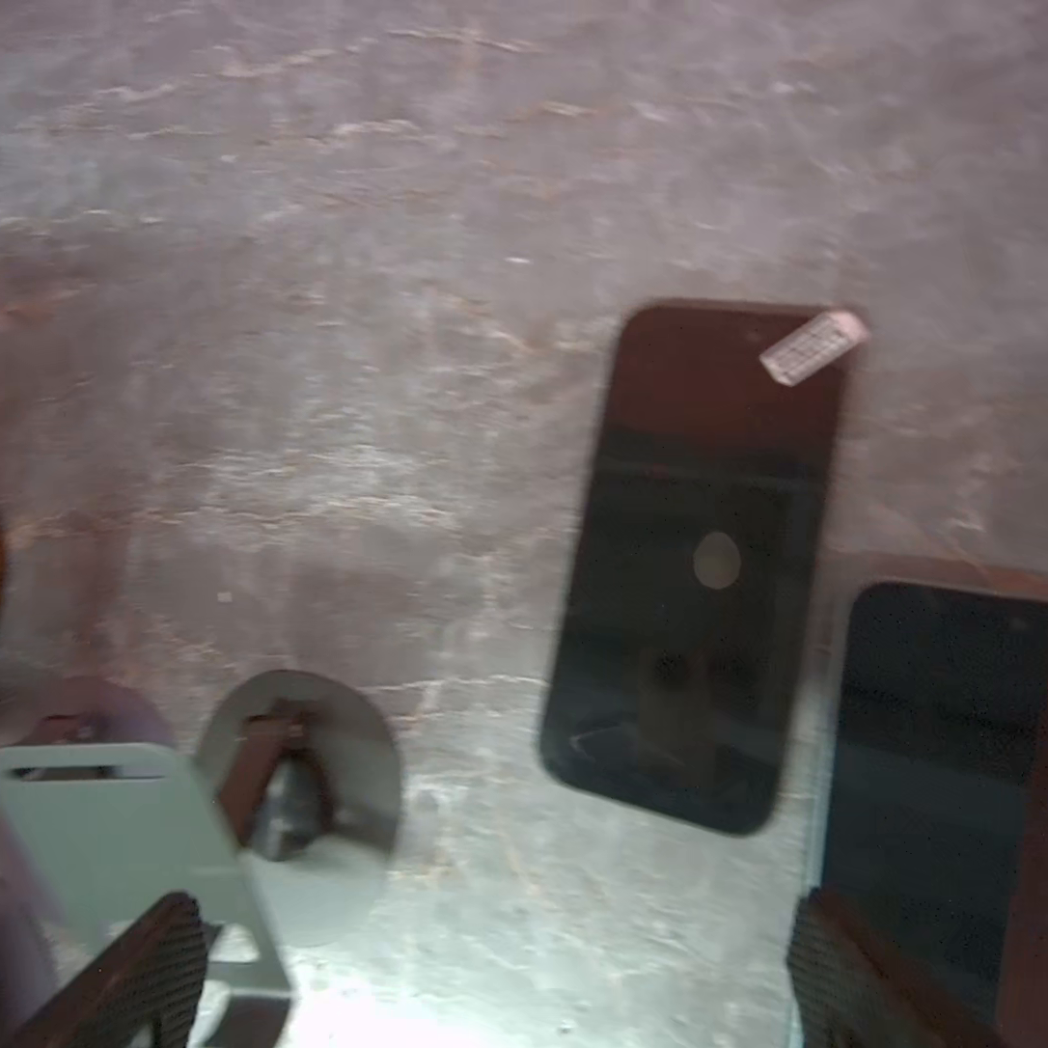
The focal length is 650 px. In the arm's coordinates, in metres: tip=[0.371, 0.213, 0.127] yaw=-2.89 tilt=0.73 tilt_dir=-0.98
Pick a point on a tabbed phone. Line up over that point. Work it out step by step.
Tabbed phone: at (685, 572)
Going straight down, the gripper lands at: (587, 816)
Error right in the image: about 0.034 m
Error up in the image: about 0.069 m
Image right, in the arm's axes = (cos(yaw), sin(yaw)) = (cos(-2.89), sin(-2.89)) = (-0.969, -0.249)
Image up, in the arm's axes = (-sin(yaw), cos(yaw)) = (0.249, -0.969)
Move = error right * image right + error up * image up = 0.034 * (-0.969, -0.249) + 0.069 * (0.249, -0.969) = (-0.016, -0.075) m
Target = tip + move = (0.371, 0.213) + (-0.016, -0.075) = (0.355, 0.138) m
Length of the move = sqrt((-0.016)^2 + (-0.075)^2) = 0.077 m
Lined up before the move (within 0.02 m)? 0.077 >= 0.02, so no
